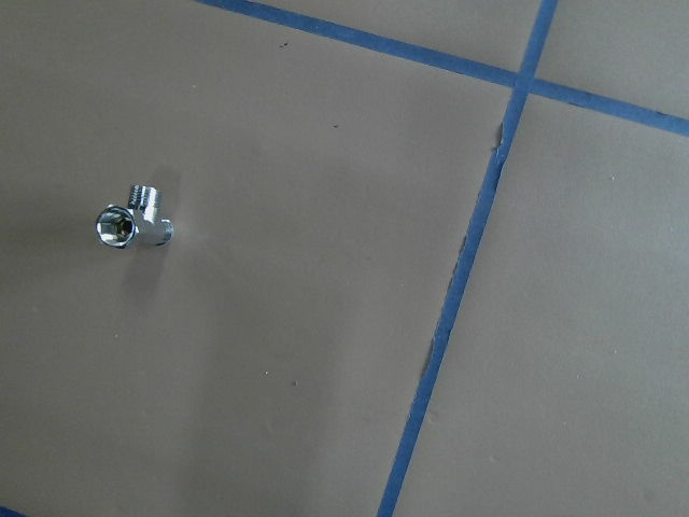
At what distance from the camera does point (666, 297) appear? Round it. Tell me briefly. -> Roughly 32 cm.
How far from the camera would you say point (420, 165) is? Round it. Tell me briefly. -> I'd estimate 33 cm.
How far does point (164, 473) lie from the point of view of this shot? Round it. Tell me briefly. -> 35 cm or so.
Checking: how far is point (652, 366) from my camera right now? Round it. Tell me briefly. -> Roughly 32 cm.
How far does the camera sit from point (354, 310)? Round it. Tell me briefly. -> Its depth is about 34 cm.
How far is point (224, 201) from where the picture was taken? Round it. Tell me briefly. -> Estimated at 34 cm.
Estimate depth: point (517, 178). Round it. Tell me briefly. -> Approximately 33 cm.
Let me check the distance from point (354, 310) to point (164, 473). Round it. Tell me briefly. -> Estimated: 18 cm.
